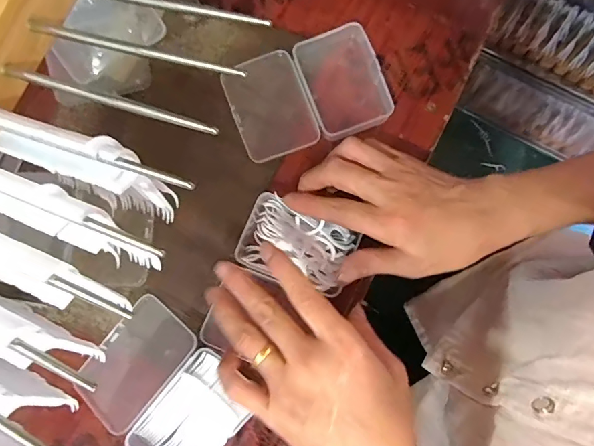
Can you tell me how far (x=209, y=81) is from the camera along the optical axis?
36.7cm

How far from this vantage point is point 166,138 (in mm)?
373

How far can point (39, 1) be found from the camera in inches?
9.24

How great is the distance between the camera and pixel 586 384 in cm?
24.3

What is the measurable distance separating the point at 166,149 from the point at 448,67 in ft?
0.837

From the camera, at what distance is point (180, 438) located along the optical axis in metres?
0.310

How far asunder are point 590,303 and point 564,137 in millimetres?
867

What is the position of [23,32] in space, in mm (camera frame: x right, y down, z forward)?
(-147, -102, 233)

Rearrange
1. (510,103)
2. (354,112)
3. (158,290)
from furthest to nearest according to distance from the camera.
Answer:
(510,103) → (354,112) → (158,290)

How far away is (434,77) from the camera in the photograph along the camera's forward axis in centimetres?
38.1

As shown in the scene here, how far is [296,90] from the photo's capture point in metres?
0.357

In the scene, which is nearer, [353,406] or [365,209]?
[353,406]

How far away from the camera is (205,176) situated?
0.357 meters

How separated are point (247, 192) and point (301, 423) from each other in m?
0.180

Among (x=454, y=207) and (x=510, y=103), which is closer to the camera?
(x=454, y=207)

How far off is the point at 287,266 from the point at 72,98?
253 millimetres

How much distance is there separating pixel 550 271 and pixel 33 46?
17.15 inches

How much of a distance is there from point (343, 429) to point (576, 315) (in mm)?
161

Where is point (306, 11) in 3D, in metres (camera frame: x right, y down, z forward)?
(0.009, -0.194, 0.399)

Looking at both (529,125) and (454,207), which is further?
(529,125)

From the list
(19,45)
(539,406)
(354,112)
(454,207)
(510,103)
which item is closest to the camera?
(19,45)

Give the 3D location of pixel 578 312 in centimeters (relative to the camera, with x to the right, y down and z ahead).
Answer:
(17.5, 5.6, 27.1)

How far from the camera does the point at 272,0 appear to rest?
0.406 meters
